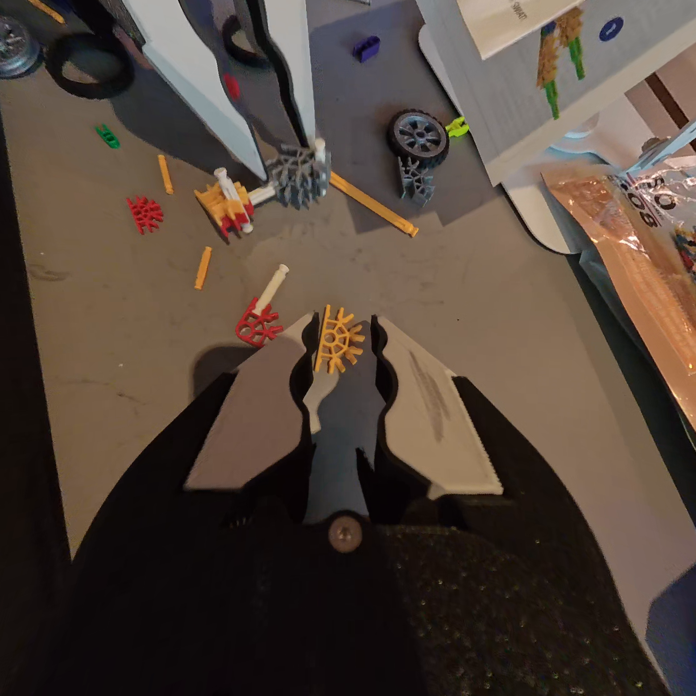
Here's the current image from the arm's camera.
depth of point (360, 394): 15.8 centimetres
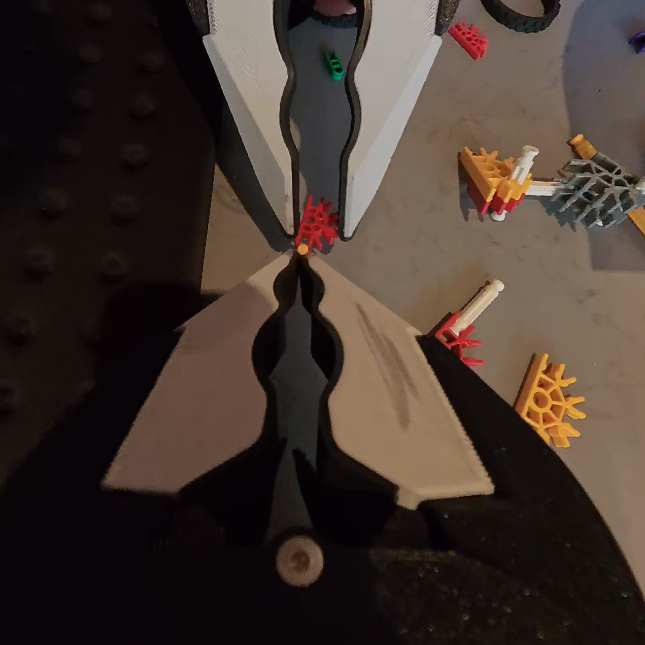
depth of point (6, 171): 13.2 centimetres
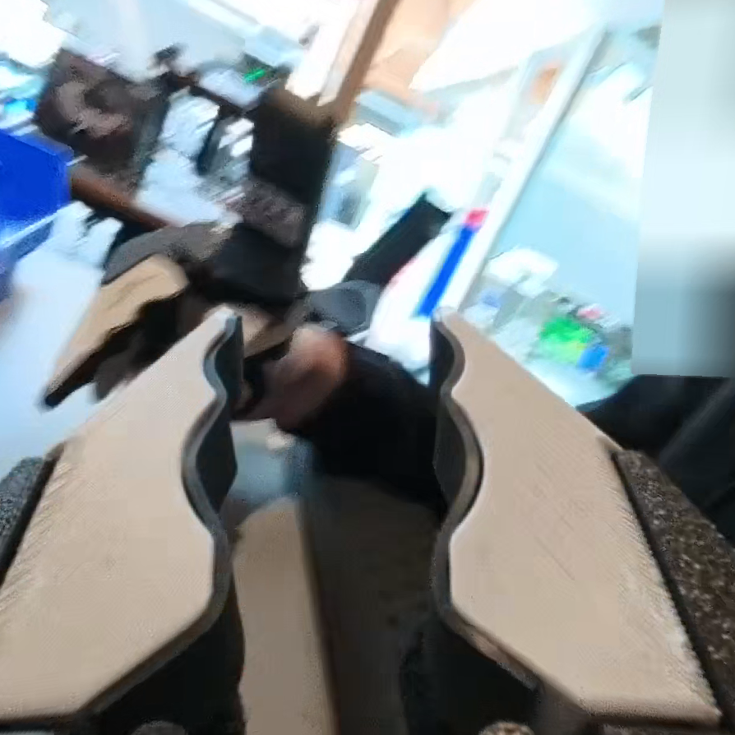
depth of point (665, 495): 8.7 centimetres
